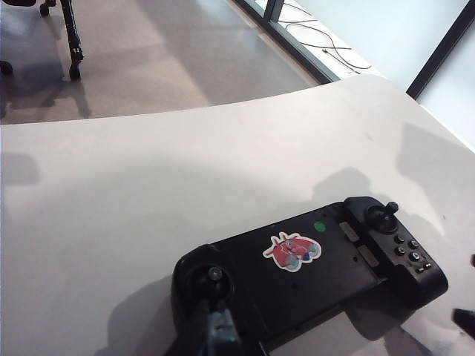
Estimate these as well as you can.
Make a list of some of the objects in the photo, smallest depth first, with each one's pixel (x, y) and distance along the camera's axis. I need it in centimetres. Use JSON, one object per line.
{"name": "black handheld game controller", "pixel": [254, 292], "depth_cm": 24.0}
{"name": "black wheeled chair", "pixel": [76, 55], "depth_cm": 128.9}

